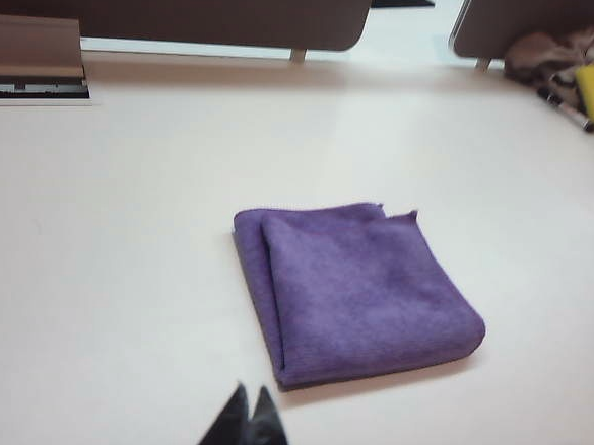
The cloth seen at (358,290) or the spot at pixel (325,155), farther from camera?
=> spot at pixel (325,155)
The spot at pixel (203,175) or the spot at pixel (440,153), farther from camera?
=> spot at pixel (440,153)
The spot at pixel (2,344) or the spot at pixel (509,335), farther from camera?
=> spot at pixel (509,335)
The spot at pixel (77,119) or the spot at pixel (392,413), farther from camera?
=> spot at pixel (77,119)
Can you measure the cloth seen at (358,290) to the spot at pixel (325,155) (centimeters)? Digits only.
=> 21.7
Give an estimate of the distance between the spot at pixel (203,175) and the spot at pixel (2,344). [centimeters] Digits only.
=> 22.4
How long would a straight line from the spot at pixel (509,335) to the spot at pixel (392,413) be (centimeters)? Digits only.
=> 13.2
